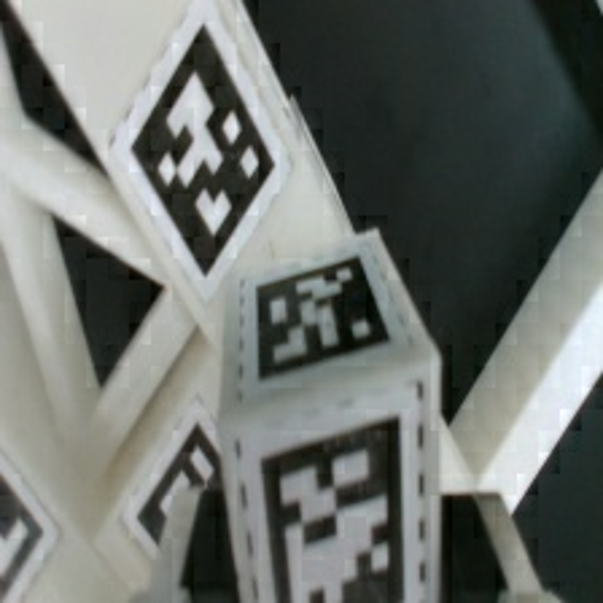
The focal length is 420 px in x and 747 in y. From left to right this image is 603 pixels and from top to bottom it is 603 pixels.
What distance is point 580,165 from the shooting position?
0.19 meters

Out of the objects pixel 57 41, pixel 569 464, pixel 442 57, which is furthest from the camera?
pixel 569 464

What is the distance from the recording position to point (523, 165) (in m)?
0.19

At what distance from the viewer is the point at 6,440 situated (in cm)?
13.1

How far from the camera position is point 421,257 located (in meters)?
0.20

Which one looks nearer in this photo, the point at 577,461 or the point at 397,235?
the point at 397,235

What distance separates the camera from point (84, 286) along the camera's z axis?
184 mm

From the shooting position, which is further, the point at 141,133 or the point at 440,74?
the point at 440,74

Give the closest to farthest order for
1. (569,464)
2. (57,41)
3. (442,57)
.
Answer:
(57,41) < (442,57) < (569,464)

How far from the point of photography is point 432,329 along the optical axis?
0.20 metres

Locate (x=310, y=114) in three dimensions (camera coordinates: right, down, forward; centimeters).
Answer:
(0.2, -4.3, 18.0)

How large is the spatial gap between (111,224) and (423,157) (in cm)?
12.7

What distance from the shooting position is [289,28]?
6.78 inches

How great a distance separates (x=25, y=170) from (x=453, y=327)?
0.575 ft

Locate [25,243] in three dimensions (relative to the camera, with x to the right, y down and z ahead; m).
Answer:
(-0.086, -0.009, 0.132)

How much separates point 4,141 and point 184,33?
5.7 cm

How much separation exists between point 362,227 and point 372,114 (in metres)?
0.03

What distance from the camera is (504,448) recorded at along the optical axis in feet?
0.61

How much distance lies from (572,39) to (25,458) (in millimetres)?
227

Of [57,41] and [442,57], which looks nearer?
[57,41]

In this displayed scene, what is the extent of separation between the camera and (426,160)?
188mm

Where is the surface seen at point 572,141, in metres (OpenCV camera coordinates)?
(0.120, -0.039, 0.192)
